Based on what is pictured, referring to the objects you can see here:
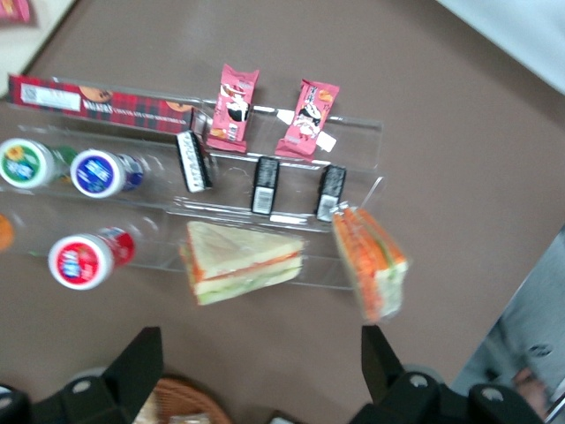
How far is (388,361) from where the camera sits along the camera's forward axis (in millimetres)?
109

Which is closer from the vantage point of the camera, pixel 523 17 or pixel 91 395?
pixel 91 395

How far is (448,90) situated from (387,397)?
23.53 inches

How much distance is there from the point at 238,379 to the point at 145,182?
1.246 ft

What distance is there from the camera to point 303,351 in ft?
1.985

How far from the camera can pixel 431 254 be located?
59.7 centimetres

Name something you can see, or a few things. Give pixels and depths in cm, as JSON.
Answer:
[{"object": "pale wedge", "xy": [243, 262], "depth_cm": 35.0}, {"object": "rack", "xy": [291, 207], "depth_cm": 57.5}]

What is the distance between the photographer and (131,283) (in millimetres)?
578

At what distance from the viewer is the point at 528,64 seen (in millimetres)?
570

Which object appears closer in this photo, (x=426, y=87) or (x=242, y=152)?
(x=242, y=152)

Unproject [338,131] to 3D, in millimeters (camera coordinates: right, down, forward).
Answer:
(87, -136, 568)

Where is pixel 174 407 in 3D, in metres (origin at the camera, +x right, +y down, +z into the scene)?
(-0.198, 0.346, 0.597)

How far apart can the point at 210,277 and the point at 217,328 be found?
30.8 centimetres

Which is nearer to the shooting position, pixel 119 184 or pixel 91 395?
pixel 91 395

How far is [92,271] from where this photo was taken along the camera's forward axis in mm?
340

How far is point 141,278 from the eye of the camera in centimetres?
57.8

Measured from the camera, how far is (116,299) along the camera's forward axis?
22.81 inches

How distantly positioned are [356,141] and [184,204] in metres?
0.304
